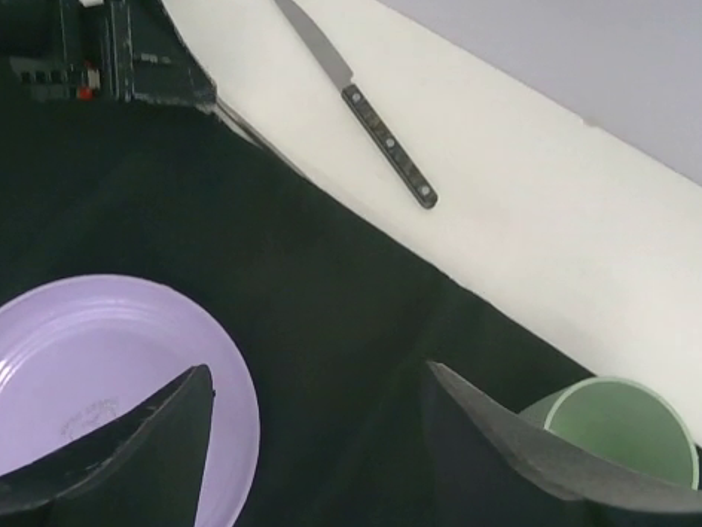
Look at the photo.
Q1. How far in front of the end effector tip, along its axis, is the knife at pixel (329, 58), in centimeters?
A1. 36.3

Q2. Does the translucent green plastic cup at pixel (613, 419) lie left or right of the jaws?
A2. right

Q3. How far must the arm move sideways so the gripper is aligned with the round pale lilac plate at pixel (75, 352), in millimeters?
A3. left: 156

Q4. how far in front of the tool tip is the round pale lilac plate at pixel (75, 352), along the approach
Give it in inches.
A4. 5.3

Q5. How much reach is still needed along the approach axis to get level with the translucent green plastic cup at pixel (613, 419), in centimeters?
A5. 8.0

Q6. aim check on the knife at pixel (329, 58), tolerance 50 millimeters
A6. No.

